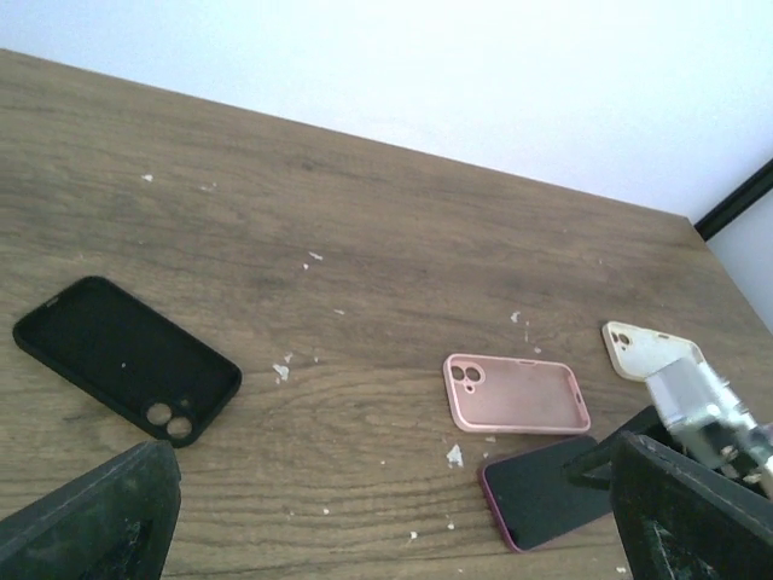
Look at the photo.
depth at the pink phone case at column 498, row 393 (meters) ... 0.462
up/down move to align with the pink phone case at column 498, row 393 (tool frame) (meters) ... down 0.211
